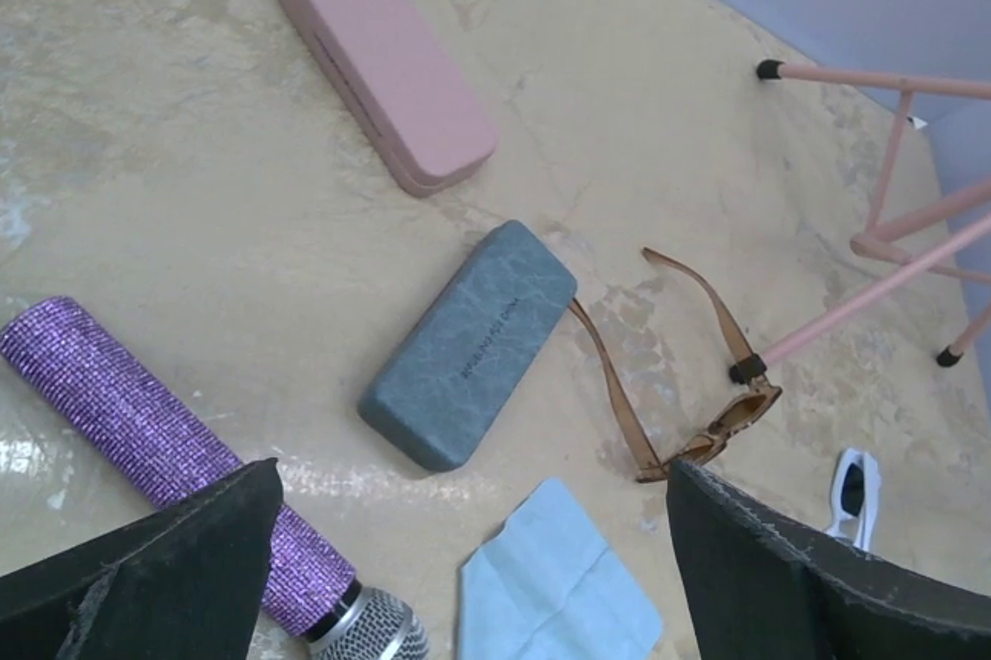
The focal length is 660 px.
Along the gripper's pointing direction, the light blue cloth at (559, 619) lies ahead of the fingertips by 7.1 cm.
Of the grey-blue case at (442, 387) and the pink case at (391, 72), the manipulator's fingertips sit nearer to the grey-blue case.
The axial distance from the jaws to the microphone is 2.8 cm.
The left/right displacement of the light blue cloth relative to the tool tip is 3.9 cm right.
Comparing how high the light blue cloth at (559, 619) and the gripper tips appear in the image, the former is lower.
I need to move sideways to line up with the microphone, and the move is 5.9 cm left.
